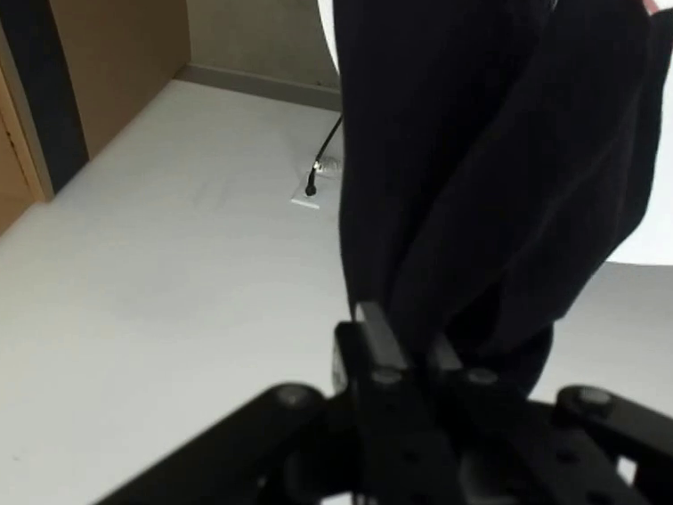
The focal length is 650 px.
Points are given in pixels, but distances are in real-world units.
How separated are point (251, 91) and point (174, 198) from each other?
0.52 m

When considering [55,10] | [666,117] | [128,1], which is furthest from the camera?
[128,1]

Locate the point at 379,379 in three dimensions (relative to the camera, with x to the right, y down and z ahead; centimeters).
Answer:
(0.8, 2.5, 13.0)

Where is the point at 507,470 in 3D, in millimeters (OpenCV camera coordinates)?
(27, 35, 107)

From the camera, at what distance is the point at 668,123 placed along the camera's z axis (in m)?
0.94

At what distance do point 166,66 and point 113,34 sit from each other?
290 millimetres

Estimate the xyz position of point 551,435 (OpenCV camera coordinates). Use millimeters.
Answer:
(35, 30, 109)

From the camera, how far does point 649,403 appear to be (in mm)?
1163

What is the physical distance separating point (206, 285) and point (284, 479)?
1.20 m

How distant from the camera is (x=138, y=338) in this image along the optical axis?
1178 mm

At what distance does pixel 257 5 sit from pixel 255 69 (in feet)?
0.62

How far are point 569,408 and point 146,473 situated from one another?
0.251ft

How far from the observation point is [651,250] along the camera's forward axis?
107.0 centimetres

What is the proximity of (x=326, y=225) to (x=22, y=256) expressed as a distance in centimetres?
65.4

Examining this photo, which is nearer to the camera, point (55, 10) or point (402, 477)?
point (402, 477)

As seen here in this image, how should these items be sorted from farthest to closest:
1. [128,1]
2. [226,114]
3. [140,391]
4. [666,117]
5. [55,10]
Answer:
[226,114] > [128,1] > [55,10] > [140,391] > [666,117]

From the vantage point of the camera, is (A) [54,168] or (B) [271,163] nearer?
(A) [54,168]

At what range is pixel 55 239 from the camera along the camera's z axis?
1365 millimetres

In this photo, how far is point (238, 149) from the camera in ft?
5.45

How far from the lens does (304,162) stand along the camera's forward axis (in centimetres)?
162.8

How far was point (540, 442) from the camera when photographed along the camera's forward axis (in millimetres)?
106

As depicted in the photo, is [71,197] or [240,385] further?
[71,197]

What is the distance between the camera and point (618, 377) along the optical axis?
120.1 centimetres
